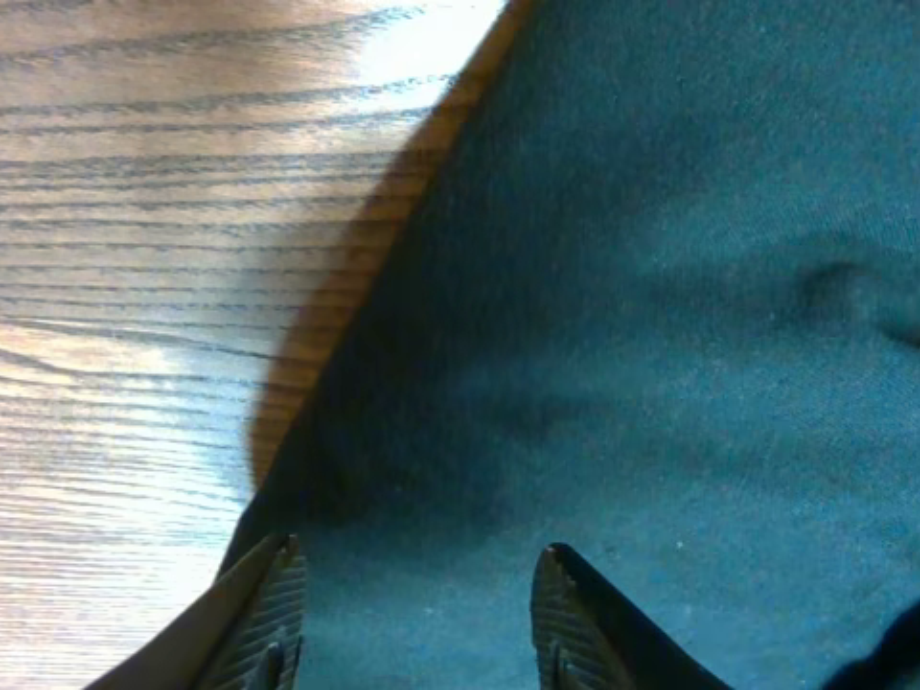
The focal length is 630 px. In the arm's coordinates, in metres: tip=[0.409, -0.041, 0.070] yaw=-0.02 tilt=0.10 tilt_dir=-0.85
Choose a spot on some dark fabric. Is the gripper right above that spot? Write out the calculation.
Dark fabric: pixel (679, 370)
Where the gripper would land: (401, 343)
Offset right in the picture ≈ 0.069 m
Offset up in the picture ≈ -0.007 m
Picture right, in the arm's axes = (cos(yaw), sin(yaw)) = (cos(-0.02), sin(-0.02)) = (1.000, -0.020)
Picture up, in the arm's axes = (-sin(yaw), cos(yaw)) = (0.020, 1.000)
Move = offset right × picture right + offset up × picture up = 0.069 × (1.000, -0.020) + (-0.007) × (0.020, 1.000) = (0.069, -0.008) m
Goal = tip + move = (0.409, -0.041) + (0.069, -0.008) = (0.478, -0.049) m
Distance to move = √(0.069² + (-0.008)²) = 0.069 m
Lined up (within 0.02 m)? 0.069 ≥ 0.02, so no
